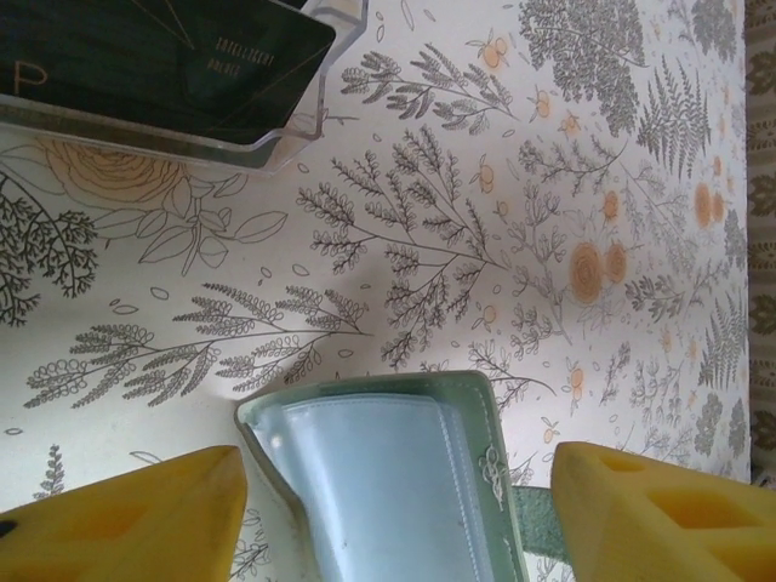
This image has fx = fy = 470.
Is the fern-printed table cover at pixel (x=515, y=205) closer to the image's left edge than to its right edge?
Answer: no
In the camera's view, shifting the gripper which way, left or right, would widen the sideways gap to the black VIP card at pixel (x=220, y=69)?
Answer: right
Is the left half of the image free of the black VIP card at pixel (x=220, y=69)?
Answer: no
